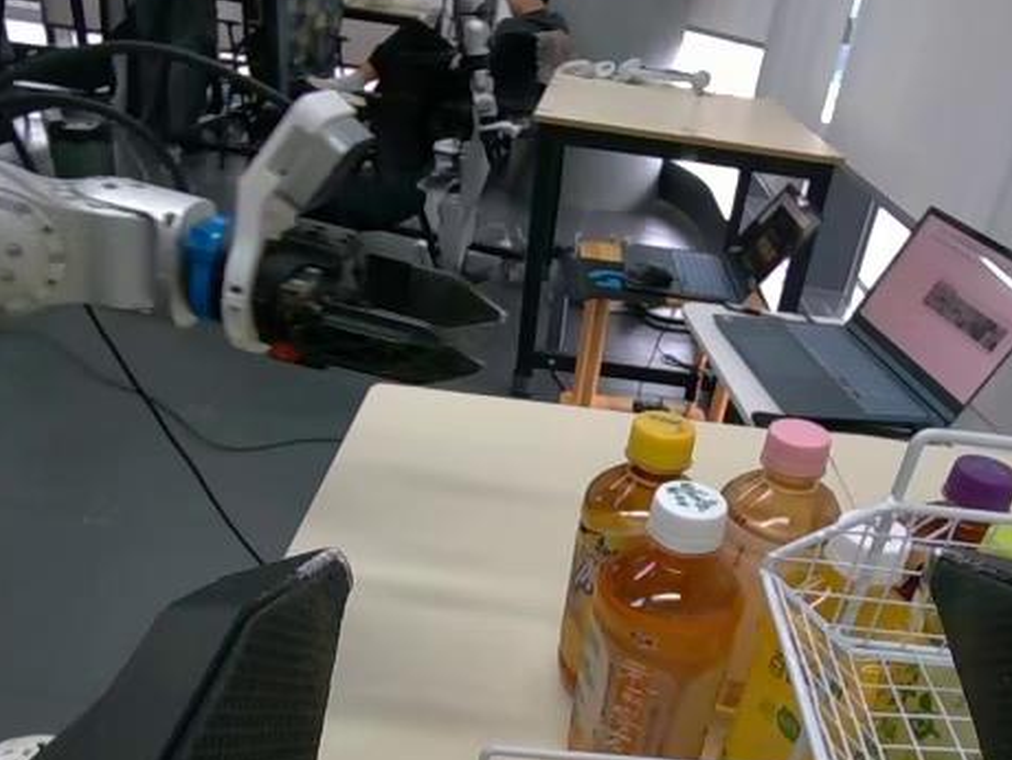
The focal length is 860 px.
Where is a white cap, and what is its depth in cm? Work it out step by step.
Pixel: (690, 508)
Edge pixels: (650, 518), (725, 518)
Apparent size = 725 - 650 = 75 px
True size ≈ 3.1 cm
Depth = focal length × true size / apparent size = 860 × 3.1 / 75 = 35.5 cm
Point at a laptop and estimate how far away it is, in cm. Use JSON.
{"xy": [958, 299], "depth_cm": 108.3}
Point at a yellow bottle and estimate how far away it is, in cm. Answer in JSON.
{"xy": [782, 501], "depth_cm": 41.6}
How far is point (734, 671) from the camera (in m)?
0.419
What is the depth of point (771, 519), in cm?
41.0
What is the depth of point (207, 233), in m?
0.396
